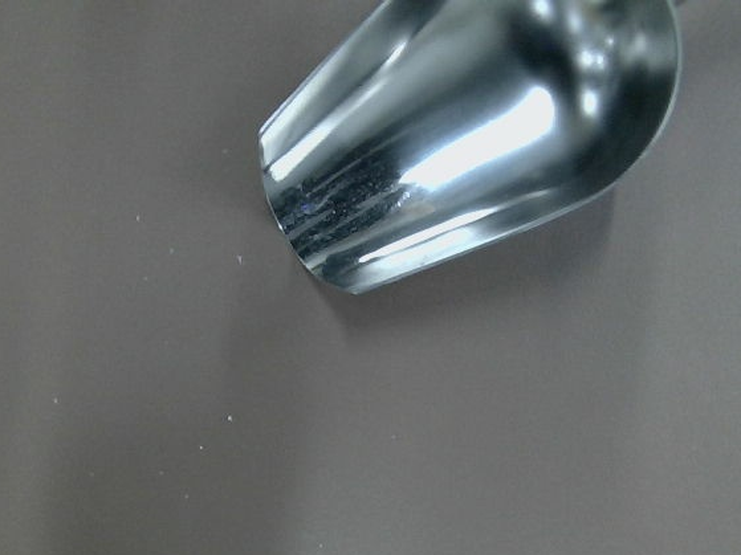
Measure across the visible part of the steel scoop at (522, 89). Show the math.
Real size ≈ 14.8 cm
Edges: (265, 188), (677, 31)
Apparent size = √((677 − 265)² + (188 − 31)²) = 441 px
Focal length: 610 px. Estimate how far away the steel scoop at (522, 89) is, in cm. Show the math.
Depth = focal length × real size ÷ apparent size = 610 × 14.8 ÷ 441 = 20.5 cm
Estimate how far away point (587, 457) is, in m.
0.238
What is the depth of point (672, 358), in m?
0.238
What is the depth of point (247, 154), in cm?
24.2
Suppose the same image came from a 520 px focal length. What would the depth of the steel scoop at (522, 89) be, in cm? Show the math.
Depth = focal length × real size ÷ apparent size = 520 × 14.8 ÷ 441 = 17.5 cm
